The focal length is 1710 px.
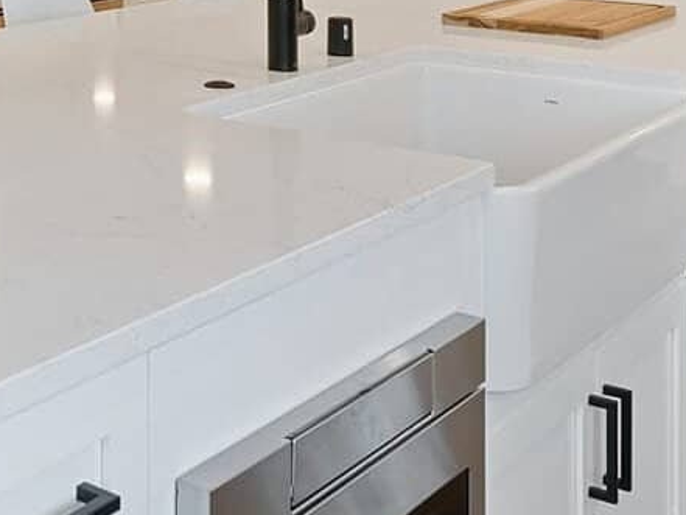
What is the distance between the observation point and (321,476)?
149cm

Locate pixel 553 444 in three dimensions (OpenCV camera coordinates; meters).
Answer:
(0.22, 0.21, 2.09)

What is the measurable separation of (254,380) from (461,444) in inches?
15.4

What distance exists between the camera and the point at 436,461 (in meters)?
1.71

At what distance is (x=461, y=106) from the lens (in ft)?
9.52

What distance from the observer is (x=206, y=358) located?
1349 mm

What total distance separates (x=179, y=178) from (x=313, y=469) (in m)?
0.41

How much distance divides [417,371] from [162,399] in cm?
41

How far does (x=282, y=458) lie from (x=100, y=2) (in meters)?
9.09

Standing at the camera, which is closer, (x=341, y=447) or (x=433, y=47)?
(x=341, y=447)

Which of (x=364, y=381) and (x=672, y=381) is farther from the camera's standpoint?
(x=672, y=381)

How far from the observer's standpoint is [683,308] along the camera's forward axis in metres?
2.58

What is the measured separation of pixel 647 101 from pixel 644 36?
1.41 ft

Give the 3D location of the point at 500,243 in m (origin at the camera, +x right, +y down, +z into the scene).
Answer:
(0.15, -0.02, 1.86)

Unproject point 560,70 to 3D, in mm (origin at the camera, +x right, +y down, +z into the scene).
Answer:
(316, -287, 2784)

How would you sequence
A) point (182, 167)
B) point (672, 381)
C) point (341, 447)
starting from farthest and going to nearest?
1. point (672, 381)
2. point (182, 167)
3. point (341, 447)

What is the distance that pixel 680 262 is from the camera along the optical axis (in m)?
2.39

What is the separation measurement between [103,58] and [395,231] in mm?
1151

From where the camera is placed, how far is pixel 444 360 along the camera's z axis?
1.71 m

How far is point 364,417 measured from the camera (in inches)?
61.0

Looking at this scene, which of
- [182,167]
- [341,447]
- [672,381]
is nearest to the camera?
[341,447]

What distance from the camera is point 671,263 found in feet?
7.70
